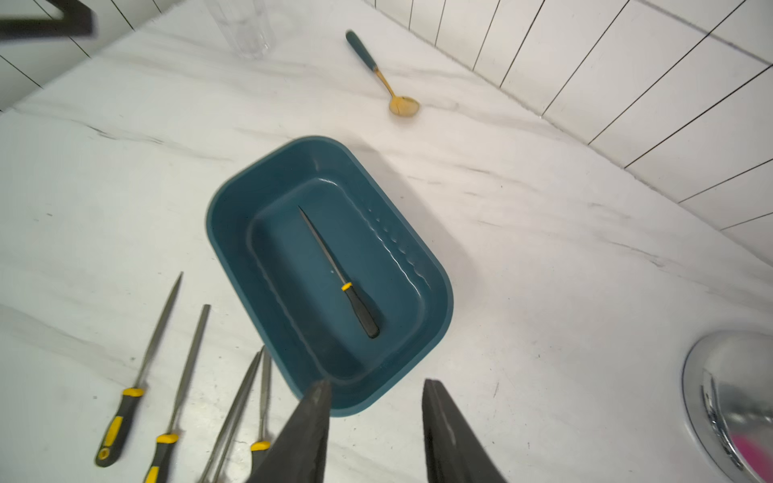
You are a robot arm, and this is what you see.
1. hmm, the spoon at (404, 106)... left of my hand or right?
right
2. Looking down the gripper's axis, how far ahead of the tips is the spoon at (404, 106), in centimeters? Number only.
36.7
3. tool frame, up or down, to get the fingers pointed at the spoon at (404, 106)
up
